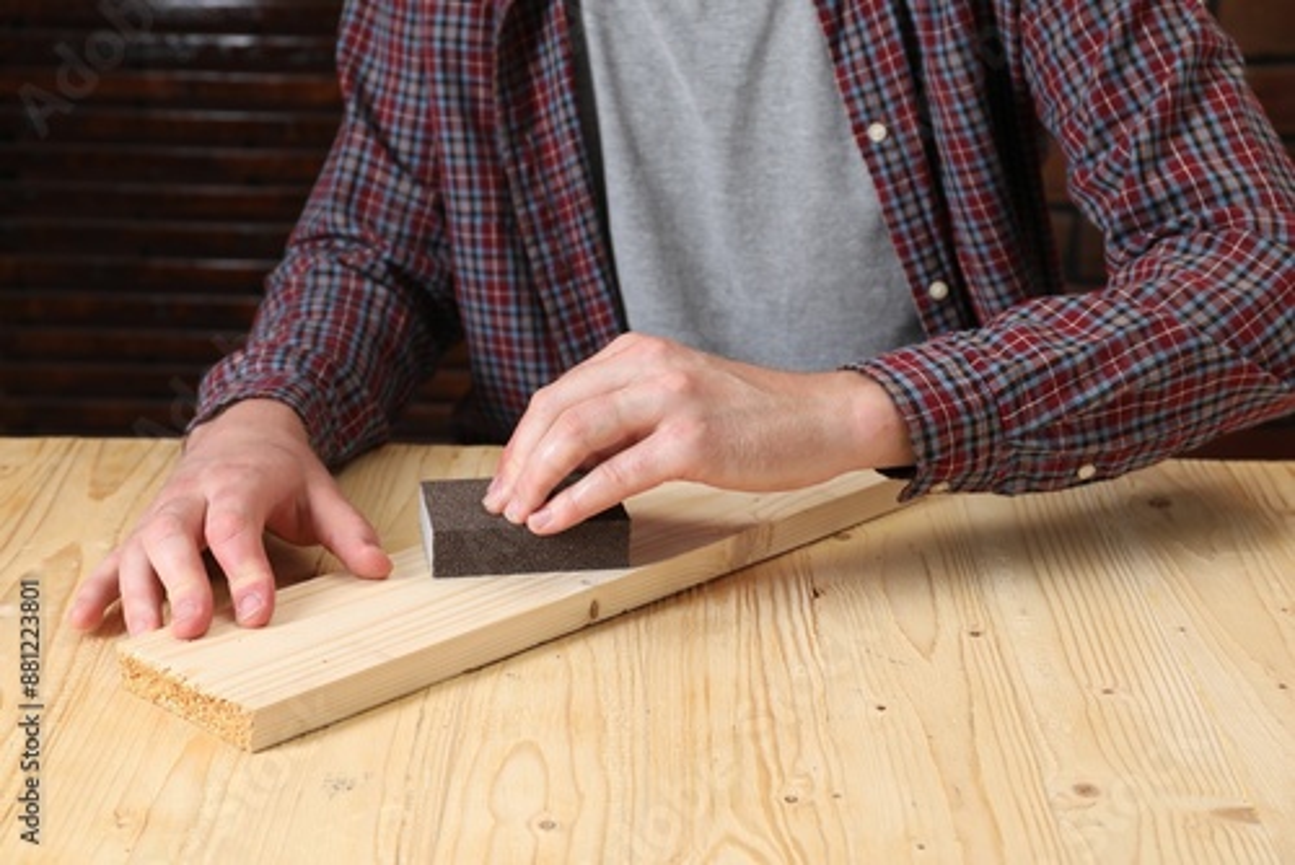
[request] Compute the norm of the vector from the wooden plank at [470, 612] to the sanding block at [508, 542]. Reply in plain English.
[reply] roughly 0.2 ft
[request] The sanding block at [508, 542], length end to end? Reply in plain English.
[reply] 0.3 ft end to end.
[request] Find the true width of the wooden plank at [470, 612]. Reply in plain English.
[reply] Looks like 0.3 ft.
